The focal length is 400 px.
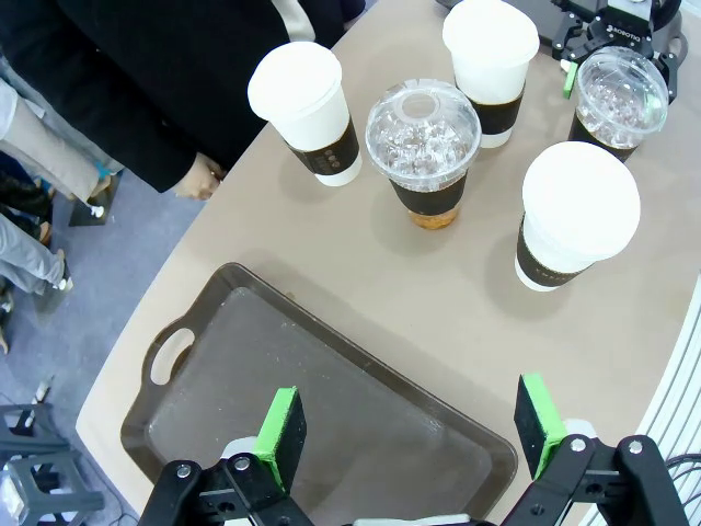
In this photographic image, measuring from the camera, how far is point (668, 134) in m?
0.383

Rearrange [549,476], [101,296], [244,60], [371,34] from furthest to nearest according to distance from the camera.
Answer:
[101,296] → [371,34] → [244,60] → [549,476]

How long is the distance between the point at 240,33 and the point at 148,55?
0.418 ft

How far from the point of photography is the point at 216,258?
485 millimetres

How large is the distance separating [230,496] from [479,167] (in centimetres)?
43.2

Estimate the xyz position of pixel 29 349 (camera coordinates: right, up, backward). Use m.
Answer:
(-1.838, -0.458, -1.708)

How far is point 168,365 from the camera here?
0.456 m

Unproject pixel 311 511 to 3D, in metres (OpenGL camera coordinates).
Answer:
(-0.041, -0.258, -0.368)

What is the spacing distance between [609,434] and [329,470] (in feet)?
0.967

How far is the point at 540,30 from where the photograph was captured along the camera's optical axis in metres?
0.468

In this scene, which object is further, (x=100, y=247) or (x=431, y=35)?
(x=100, y=247)

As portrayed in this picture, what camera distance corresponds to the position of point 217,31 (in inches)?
17.06

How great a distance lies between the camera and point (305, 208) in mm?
474

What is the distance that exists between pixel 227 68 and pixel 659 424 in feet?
2.607

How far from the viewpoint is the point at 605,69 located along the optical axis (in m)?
0.260

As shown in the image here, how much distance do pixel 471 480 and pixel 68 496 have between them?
1.805 meters

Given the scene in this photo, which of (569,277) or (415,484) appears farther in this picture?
(415,484)

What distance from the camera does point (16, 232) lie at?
1.406 meters

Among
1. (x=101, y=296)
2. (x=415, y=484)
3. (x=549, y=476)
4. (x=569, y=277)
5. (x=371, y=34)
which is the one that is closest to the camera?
(x=549, y=476)

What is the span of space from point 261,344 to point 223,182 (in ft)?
0.755

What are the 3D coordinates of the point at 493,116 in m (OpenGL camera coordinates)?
(0.147, 0.157, -0.370)

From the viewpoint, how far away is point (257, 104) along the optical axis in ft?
1.086

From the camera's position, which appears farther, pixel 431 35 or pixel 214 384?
pixel 431 35
